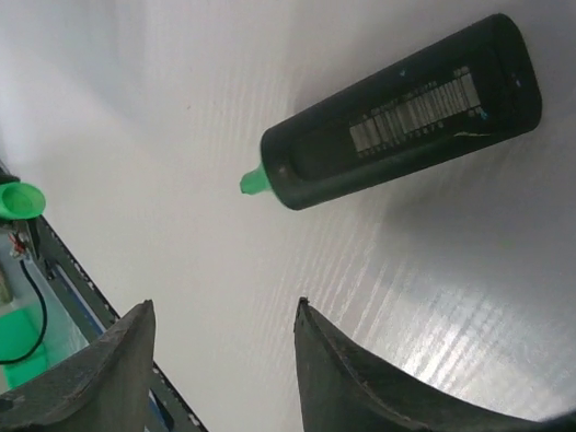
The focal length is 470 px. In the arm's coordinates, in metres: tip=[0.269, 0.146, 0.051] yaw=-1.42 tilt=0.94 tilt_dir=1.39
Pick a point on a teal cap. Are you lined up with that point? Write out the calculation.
Teal cap: pixel (254, 182)
Going straight down, the gripper lands at: (317, 263)
Offset right in the picture ≈ -0.016 m
Offset up in the picture ≈ 0.032 m
Picture right, in the arm's axes = (cos(yaw), sin(yaw)) = (cos(-1.42), sin(-1.42)) = (0.150, -0.989)
Picture up, in the arm's axes = (-sin(yaw), cos(yaw)) = (0.989, 0.150)
Move = offset right × picture right + offset up × picture up = -0.016 × (0.150, -0.989) + 0.032 × (0.989, 0.150) = (0.029, 0.021) m
New position = tip + move = (0.269, 0.146) + (0.029, 0.021) = (0.298, 0.167) m
Distance to move = √(0.029² + 0.021²) = 0.036 m
Lined up (within 0.02 m)? 0.036 ≥ 0.02, so no
